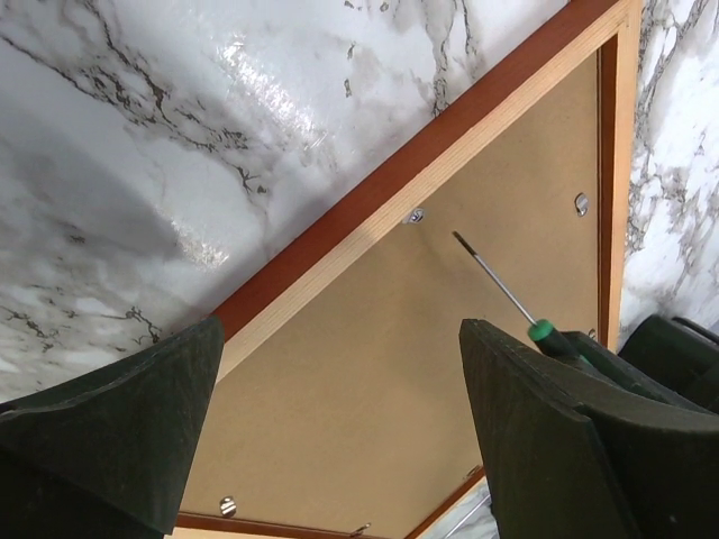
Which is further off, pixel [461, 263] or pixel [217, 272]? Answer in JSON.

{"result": "pixel [461, 263]"}

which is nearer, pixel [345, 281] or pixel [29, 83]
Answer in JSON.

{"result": "pixel [29, 83]"}

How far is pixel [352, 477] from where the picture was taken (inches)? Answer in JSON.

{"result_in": 12.7}

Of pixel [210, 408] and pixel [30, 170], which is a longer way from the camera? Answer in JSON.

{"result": "pixel [210, 408]"}

